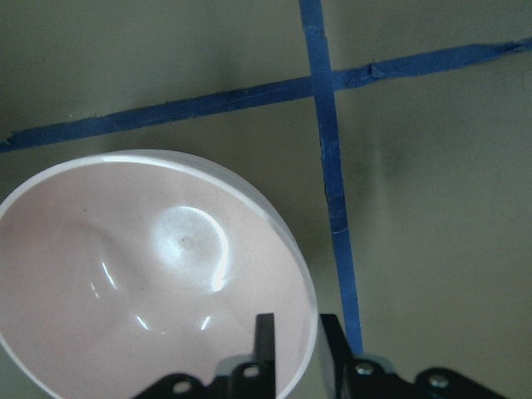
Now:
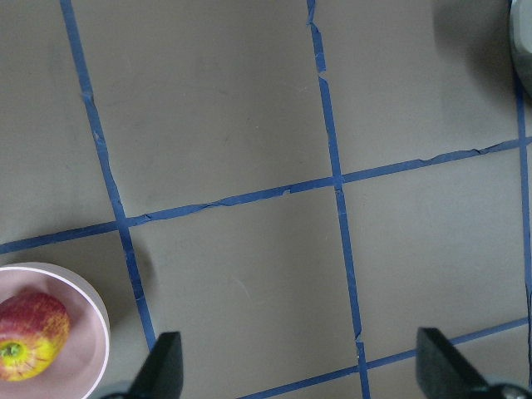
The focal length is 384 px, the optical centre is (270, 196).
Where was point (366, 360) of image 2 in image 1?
out of view
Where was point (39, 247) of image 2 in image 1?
[167, 123]
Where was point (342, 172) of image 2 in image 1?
out of view
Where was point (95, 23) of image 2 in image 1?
out of view
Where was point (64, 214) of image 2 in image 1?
[212, 57]
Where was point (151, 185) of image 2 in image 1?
out of view
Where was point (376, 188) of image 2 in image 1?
out of view
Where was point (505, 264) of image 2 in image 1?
out of view
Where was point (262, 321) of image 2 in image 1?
out of view
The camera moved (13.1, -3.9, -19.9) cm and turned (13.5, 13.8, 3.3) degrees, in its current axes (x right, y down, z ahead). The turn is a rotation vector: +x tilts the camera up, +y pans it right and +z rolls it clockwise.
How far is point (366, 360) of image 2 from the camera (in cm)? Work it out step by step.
Same point in image 1: out of view, so can't triangulate
Depth ≈ 47.3 cm
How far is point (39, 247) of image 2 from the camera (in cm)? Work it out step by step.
Same point in image 1: (167, 123)
Lens distortion: small
Without the rotation = (167, 123) rotated by (-13.5, -13.8, -3.3) degrees = (59, 221)
Shift in y = 221 - 247 = -26 px
Pixels from centre = 221 - 196 = 25 px
Depth = (focal length × move down - pixels from centre × move ahead) / shift = (384 × (-3.9) - 25 × (-19.9)) / (-26) = (-1497.6 - (-497.5)) / (-26) = -1000.1 / (-26) = 38.5 cm
